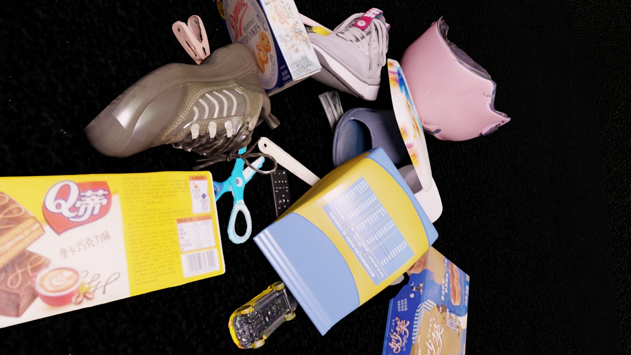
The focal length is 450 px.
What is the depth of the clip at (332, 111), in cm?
73.2
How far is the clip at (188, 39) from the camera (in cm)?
54.7
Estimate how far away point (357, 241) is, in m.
0.549
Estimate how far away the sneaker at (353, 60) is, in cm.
64.3
